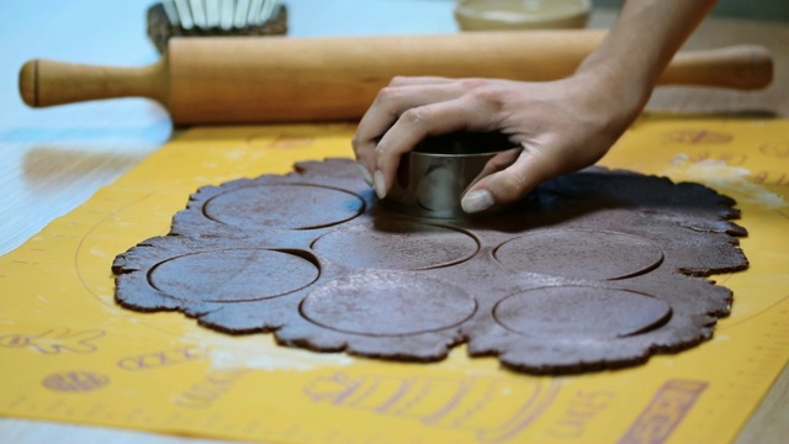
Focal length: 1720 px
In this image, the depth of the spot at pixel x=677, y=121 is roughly 106.6 cm.
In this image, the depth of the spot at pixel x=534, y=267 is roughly 78.8 cm.
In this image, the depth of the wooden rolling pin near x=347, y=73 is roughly 105.5 cm.
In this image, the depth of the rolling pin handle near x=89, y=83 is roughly 105.2 cm.
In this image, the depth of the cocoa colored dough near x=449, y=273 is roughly 78.4 cm.
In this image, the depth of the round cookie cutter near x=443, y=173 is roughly 84.1 cm.
